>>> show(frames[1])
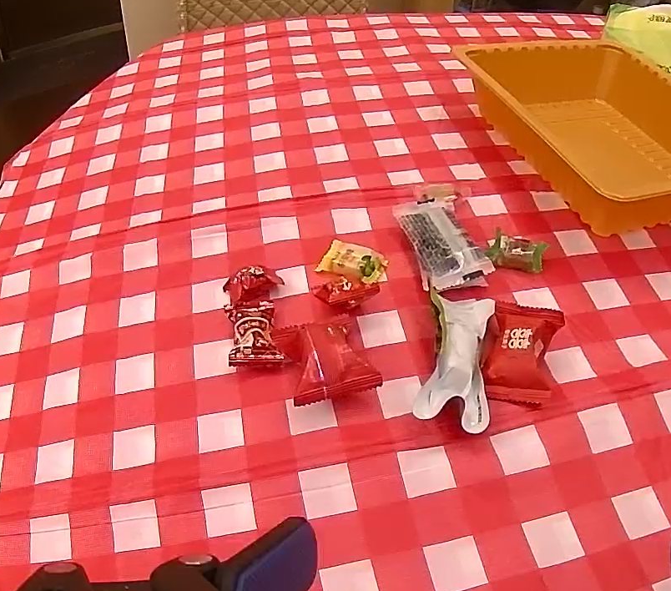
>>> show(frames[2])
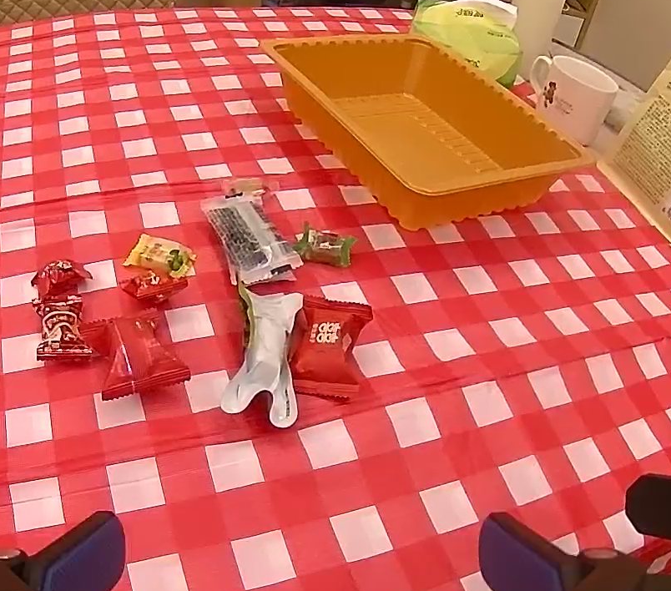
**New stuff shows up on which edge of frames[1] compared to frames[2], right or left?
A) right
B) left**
B

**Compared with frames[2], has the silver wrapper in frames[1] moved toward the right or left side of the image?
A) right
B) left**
A

